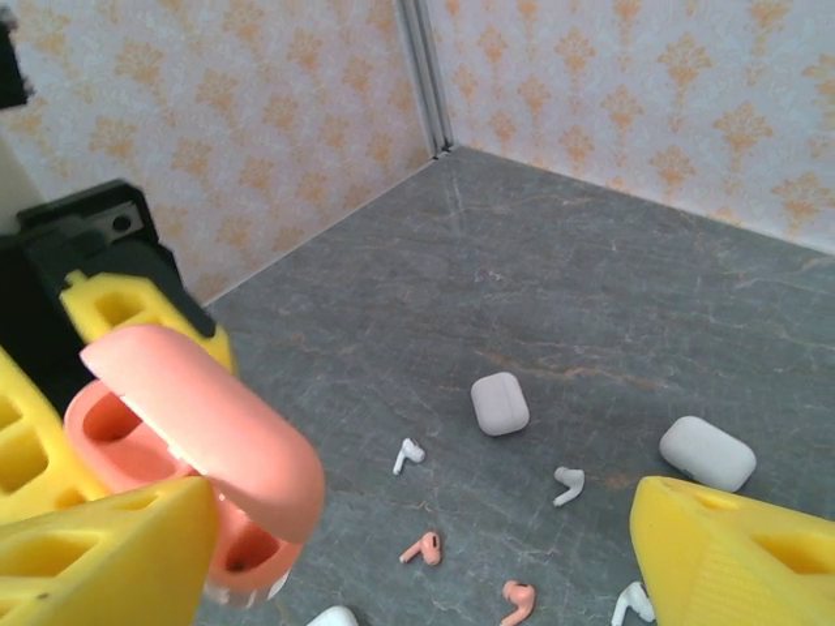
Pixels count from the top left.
### the move from the small salmon-pink stemmed earbud at (427, 544) to the white case at (702, 450) in camera left/right, up/down, forward/back? (Unit: inches) Roughly is fine. Positive means right and up and forward. Format: JSON
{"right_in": 8, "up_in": 3, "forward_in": 0}

### Keeping the gripper fixed, which way in the image must the white stemmed earbud at (572, 479) be moved to line up with it: left or right? Format: JSON
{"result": "left"}

